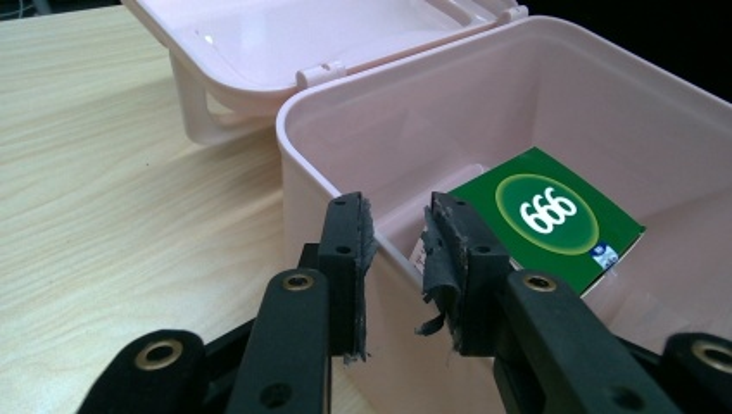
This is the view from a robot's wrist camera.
### What distance is the packet at column 544, row 221 from the camera at, in cm? Return JSON.
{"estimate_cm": 18.7}

### Give the depth of point column 137, row 297 relative to the camera. [cm] Return JSON.
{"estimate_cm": 21.0}

### From the camera's viewpoint, is point column 517, row 278 closer in than point column 510, row 185? Return JSON.
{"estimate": true}

### between point column 510, row 221 and point column 275, row 192 which is further from camera
Return JSON.
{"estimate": "point column 275, row 192"}

### Please determine whether point column 660, row 76 is closer to the camera than point column 318, row 288. Return JSON.
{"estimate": false}

### How far are point column 660, row 76 and the packet at column 544, row 221 from each other, in cm? Return JSON.
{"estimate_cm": 11.7}

### Determine the distance from point column 275, row 192 to point column 318, row 288. [cm] Return JSON.
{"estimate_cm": 21.6}

